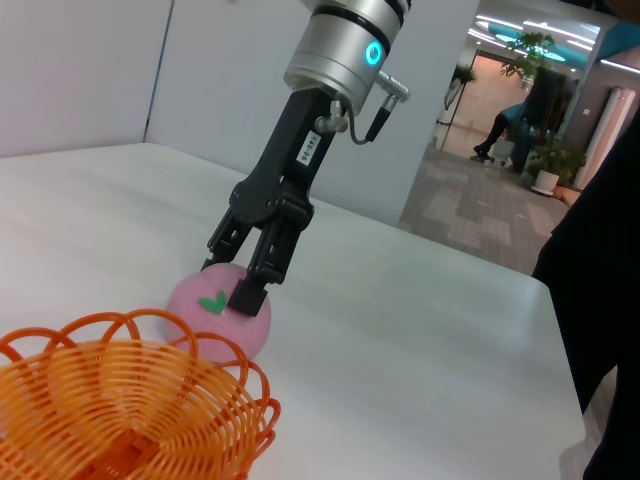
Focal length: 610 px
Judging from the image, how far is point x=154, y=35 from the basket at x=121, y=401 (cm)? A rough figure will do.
roughly 57 centimetres

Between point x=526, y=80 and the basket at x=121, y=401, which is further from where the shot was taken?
Farther: point x=526, y=80

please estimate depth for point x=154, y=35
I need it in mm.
About 730 millimetres.

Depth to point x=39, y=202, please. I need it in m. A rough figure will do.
It's roughly 0.50 metres from the lens.

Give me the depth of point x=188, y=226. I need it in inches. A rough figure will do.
22 inches from the camera.

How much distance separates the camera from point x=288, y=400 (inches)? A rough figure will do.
It's roughly 13 inches from the lens.

